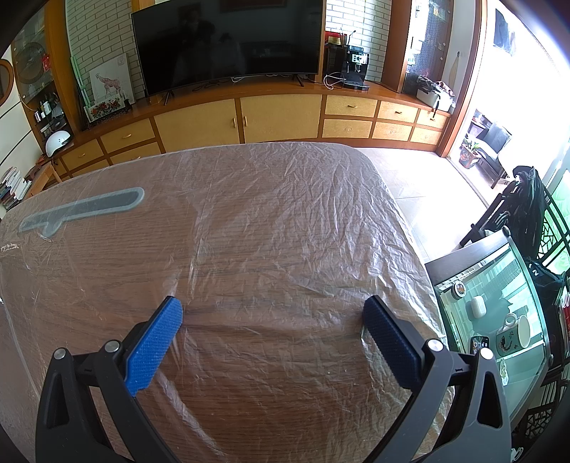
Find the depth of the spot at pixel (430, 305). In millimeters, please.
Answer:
104 mm
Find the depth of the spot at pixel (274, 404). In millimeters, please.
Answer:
79 mm
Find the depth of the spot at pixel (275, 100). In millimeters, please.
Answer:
1215 mm
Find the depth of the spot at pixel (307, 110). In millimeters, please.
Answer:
1305 mm
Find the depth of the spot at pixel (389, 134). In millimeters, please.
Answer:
1520 mm
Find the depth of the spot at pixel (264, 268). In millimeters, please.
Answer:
121 mm
